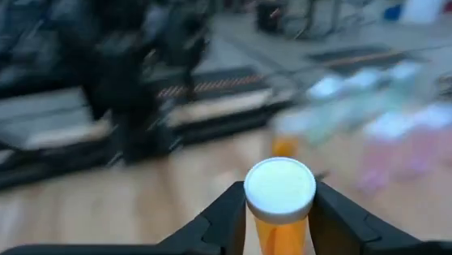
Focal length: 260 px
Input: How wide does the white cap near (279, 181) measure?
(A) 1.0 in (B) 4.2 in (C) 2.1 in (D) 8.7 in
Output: A
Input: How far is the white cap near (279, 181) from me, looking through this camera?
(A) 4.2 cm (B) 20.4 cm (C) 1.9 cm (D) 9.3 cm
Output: D
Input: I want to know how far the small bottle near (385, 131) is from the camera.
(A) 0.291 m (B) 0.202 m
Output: B
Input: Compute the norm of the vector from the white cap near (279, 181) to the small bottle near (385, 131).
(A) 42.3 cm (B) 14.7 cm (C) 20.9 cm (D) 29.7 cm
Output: B
